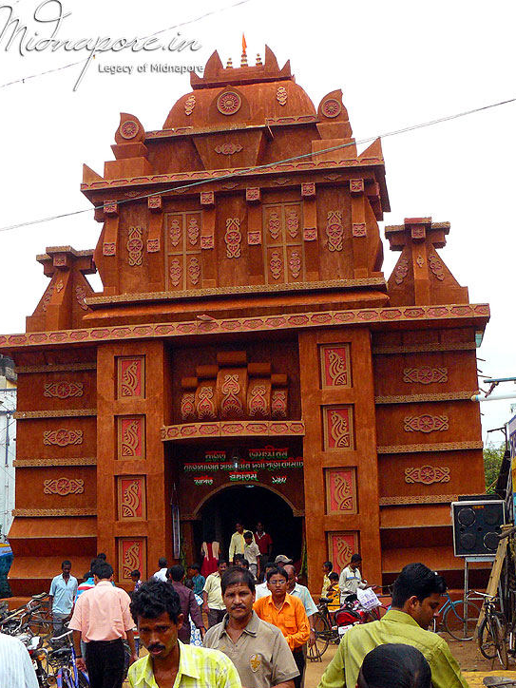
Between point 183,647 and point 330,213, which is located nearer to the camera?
point 183,647

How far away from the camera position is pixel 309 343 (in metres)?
17.8

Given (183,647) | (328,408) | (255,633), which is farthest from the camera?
(328,408)

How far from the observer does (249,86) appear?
21096 mm

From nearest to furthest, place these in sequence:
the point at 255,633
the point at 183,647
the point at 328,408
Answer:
the point at 183,647, the point at 255,633, the point at 328,408

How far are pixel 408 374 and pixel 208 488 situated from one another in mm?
4812

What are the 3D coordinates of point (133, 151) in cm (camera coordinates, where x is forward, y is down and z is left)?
(1997, -427, 276)

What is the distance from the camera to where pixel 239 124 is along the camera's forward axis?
19.4 meters

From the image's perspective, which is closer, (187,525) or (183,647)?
(183,647)

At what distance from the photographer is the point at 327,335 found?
17745 mm

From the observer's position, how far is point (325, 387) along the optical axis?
17.7m

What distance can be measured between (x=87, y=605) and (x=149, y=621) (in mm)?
4515

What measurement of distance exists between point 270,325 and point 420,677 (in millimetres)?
14956

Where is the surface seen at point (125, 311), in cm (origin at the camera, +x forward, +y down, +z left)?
(1902, -69, 279)

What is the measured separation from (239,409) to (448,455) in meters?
4.18

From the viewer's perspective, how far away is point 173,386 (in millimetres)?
18910

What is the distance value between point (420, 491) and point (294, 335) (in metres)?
3.95

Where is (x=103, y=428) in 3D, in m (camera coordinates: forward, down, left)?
(18.28, 1.71, 3.15)

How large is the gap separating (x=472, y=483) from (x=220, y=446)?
5.13 meters

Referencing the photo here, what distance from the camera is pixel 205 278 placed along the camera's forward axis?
61.8 ft

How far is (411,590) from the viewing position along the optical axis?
14.1 ft

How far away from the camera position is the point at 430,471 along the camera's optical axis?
1761cm
